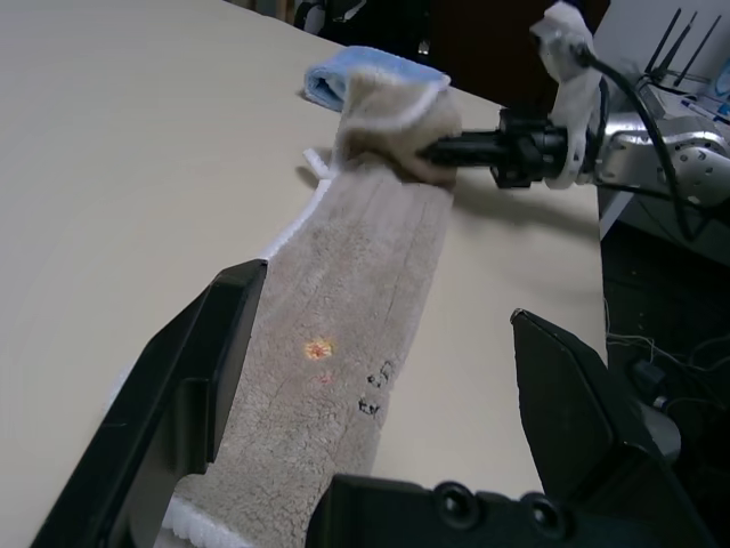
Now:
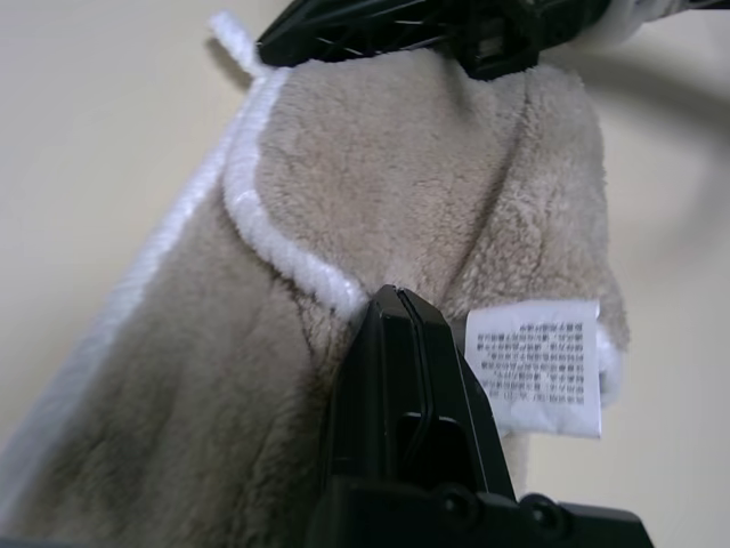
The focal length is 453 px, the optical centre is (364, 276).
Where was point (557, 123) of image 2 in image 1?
[499, 225]
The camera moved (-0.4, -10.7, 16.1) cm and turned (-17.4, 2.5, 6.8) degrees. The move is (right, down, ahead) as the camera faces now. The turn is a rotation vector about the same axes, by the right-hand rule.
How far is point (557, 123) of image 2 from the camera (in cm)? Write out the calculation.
Match in image 1: (499, 225)
Lens distortion: small
Without the rotation = (499, 225) rotated by (17.4, -2.5, -6.8) degrees = (473, 61)
Parallax in x = 473 − 557 = -84 px
Pixels from centre = 473 − 364 = 109 px
Depth = (focal length × move right − pixels from centre × move ahead) / parallax = (453 × (-0.4) − 109 × 16.1) / (-84) = (-181.2 − 1754.9) / (-84) = -1936.1 / (-84) = 23.0 cm
